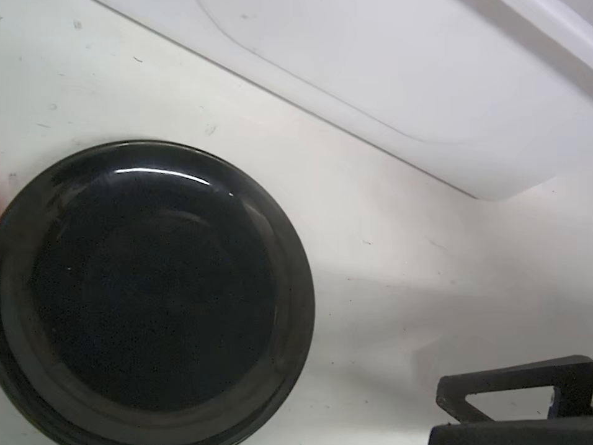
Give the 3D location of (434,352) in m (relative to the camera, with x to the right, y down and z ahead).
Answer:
(0.092, 0.082, 0.269)

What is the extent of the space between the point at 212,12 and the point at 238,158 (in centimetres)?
7.6

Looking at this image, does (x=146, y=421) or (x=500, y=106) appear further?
(x=500, y=106)

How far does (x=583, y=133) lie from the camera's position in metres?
0.264

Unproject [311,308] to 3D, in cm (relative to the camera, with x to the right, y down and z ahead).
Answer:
(0.9, 4.6, 23.0)

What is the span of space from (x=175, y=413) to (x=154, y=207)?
96 mm

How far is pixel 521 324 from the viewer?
1.037 feet

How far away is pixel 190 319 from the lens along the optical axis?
209mm

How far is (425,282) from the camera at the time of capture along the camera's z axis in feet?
0.954

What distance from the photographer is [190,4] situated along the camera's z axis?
245 millimetres

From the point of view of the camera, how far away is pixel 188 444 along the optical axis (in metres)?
0.176

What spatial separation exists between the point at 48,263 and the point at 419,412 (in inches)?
8.47

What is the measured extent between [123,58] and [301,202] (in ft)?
0.437

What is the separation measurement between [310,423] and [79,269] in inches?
5.35

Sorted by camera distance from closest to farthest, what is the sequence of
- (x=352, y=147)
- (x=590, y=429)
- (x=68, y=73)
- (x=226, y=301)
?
(x=590, y=429) < (x=226, y=301) < (x=68, y=73) < (x=352, y=147)

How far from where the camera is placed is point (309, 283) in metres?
0.235

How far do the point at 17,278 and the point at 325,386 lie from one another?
15.6 centimetres

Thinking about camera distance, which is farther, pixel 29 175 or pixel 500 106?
pixel 500 106

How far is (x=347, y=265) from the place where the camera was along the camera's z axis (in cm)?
26.8

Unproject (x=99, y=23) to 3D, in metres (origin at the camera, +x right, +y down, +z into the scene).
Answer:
(-0.117, -0.110, 0.266)

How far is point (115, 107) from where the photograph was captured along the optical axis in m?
0.247

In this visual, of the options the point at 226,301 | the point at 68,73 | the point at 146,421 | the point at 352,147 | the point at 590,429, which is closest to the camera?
the point at 590,429

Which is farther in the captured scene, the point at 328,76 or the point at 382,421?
the point at 328,76
